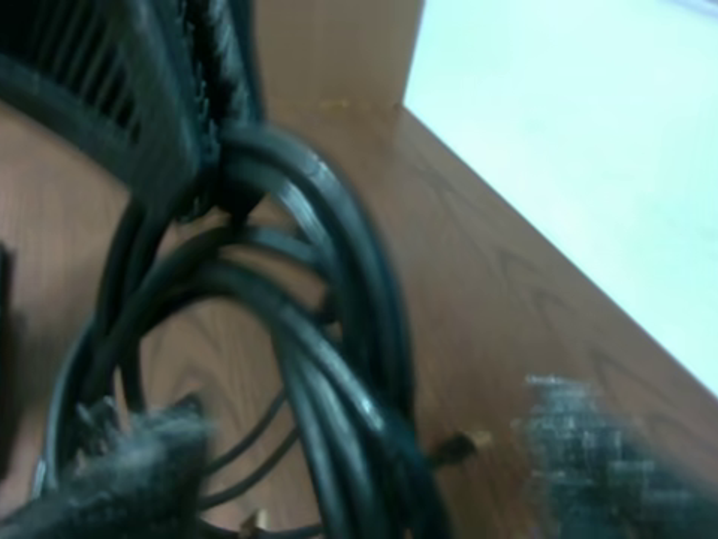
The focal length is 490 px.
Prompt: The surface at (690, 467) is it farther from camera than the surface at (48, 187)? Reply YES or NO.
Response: NO

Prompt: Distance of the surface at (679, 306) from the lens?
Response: ~607 millimetres

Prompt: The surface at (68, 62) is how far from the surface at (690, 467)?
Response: ~630 millimetres

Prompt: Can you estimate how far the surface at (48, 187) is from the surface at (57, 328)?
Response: ~276 millimetres

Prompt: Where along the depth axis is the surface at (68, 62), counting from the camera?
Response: ~94 millimetres

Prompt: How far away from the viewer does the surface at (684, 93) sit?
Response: ~557 millimetres

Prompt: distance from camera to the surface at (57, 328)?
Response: ~518 millimetres

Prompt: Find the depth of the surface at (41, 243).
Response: ~607 millimetres

